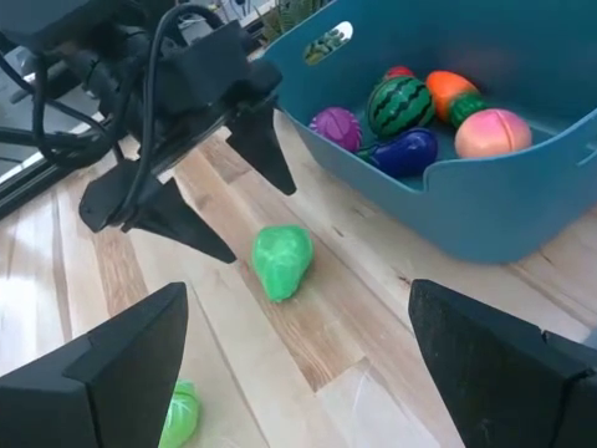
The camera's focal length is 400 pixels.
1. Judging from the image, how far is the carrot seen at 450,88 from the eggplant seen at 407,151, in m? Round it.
A string stretched from the carrot seen at 450,88 to the eggplant seen at 407,151 would measure 0.08 m.
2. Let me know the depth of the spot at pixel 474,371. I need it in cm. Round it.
The distance between the lens and the spot at pixel 474,371 is 8 cm.
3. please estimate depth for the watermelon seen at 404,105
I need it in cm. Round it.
In this image, the depth of the watermelon seen at 404,105 is roughly 37 cm.
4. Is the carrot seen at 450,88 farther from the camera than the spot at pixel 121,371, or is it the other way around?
Comparing the carrot seen at 450,88 with the spot at pixel 121,371, the object at greater depth is the carrot seen at 450,88.
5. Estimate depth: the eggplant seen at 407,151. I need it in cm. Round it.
Measured from the camera, the eggplant seen at 407,151 is 36 cm away.
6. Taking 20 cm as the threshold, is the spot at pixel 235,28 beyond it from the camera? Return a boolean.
true
